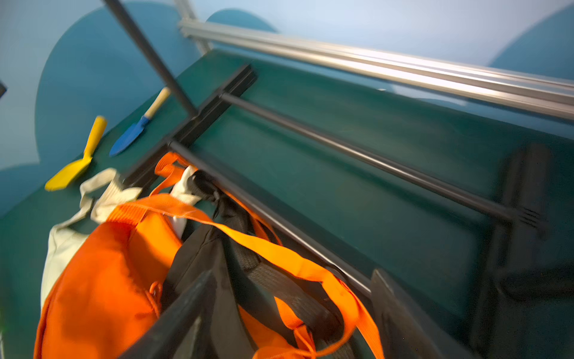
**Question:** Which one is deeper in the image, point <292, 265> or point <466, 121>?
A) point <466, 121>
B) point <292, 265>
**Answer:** A

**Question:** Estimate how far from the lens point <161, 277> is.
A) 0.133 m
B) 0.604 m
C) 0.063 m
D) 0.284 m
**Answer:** D

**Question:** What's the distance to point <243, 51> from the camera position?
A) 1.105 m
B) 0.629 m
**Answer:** B

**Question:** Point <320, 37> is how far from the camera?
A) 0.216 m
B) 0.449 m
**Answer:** B

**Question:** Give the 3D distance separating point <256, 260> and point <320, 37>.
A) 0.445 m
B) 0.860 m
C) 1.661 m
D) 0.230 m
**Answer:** A

